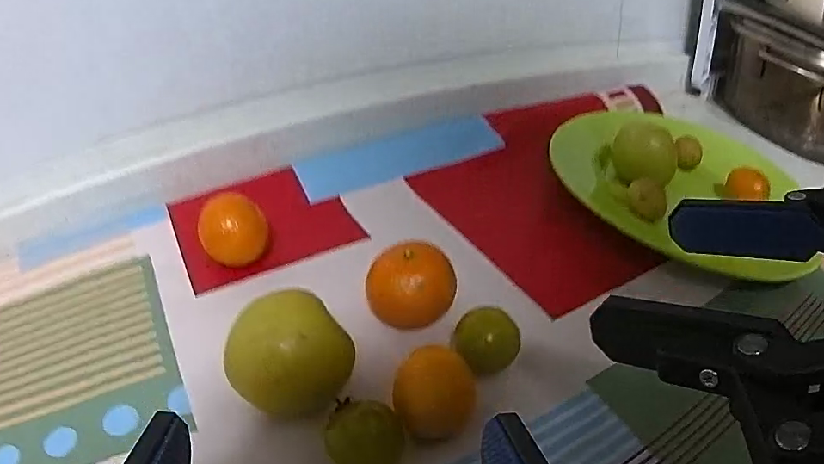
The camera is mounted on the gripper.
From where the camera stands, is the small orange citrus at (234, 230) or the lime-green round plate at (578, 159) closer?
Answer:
the small orange citrus
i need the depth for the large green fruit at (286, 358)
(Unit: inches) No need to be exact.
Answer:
approximately 7 inches
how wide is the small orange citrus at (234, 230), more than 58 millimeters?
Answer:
no
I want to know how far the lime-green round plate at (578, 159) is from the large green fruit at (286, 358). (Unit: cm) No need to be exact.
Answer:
approximately 26 centimeters
